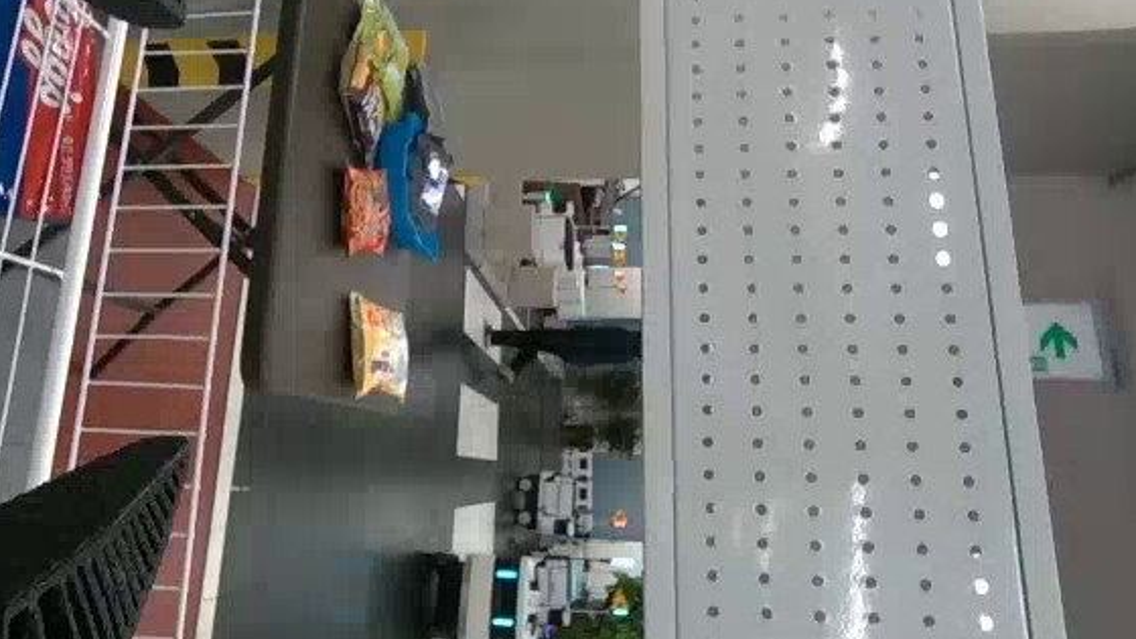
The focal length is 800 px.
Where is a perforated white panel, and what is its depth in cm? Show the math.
Position in the image: (820, 256)
Edge pixels: (643, 248), (1014, 230)
Span in the image = √((1014 - 643)² + (248 - 230)²) = 371 px
Physical span ≈ 19.3 cm
Distance = focal length × physical span / span in the image = 800 × 19.3 / 371 = 41.6 cm
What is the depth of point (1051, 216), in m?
2.123
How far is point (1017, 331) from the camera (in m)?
0.400
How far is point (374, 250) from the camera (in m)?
1.539
